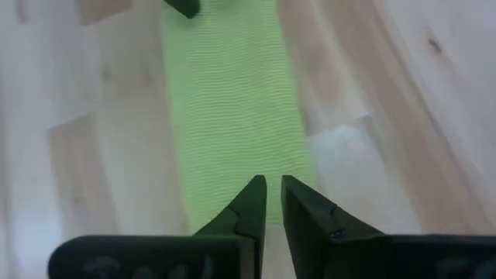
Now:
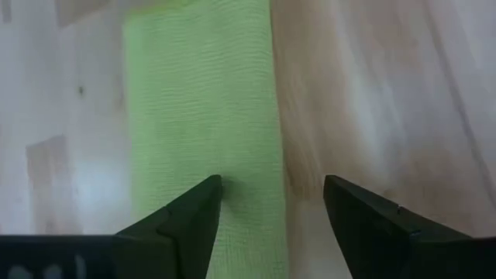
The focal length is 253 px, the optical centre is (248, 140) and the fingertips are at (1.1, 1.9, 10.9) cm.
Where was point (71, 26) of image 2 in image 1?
[95, 24]
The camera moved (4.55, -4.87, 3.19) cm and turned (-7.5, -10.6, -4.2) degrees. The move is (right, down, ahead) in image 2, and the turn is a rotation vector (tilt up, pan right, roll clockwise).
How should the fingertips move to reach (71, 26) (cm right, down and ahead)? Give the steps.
Same point in image 1: (95, 24)
Lens distortion: small
Corrected for the turn = (95, 24) rotated by (7.5, 10.6, 4.2) degrees = (154, -16)
Shift in x = 154 - 71 = 83 px
Pixels from centre = 154 - 248 = -94 px
Depth = (focal length * move right - pixels from centre * move ahead) / shift = (253 * 4.55 - (-94) * 3.19) / 83 = (1151.15 - (-299.86)) / 83 = 1451.01 / 83 = 17.5 cm
Right of the camera ≈ -12.5 cm
Down from the camera ≈ -8.0 cm
From the fingertips = (right, down, depth) - fingertips = (-12.5, -8.0, 17.5) - (1.1, 1.9, 10.9) = (-13.6, -9.9, 6.6) cm
Between the fingers? no
